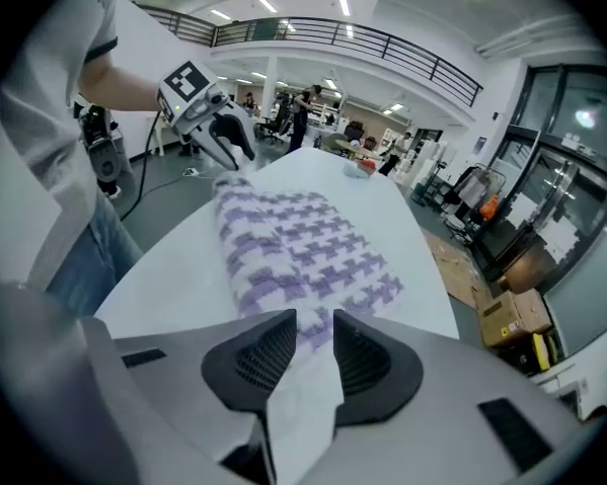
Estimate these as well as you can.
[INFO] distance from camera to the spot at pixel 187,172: 2.155 meters
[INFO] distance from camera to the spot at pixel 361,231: 0.345 meters
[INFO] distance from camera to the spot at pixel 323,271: 0.242 meters
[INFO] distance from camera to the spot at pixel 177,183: 1.910 meters
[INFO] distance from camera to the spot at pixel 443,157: 3.214 meters
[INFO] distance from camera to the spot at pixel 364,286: 0.242 meters
